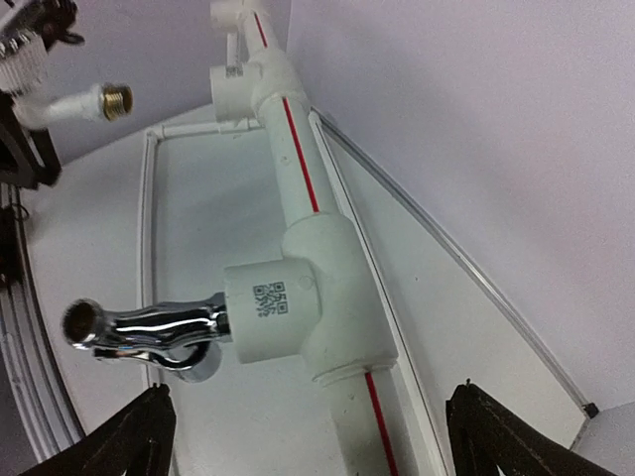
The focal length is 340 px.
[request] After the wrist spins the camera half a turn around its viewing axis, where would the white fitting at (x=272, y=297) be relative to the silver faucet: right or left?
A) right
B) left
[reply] B) left
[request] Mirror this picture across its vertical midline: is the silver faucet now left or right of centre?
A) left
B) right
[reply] B) right
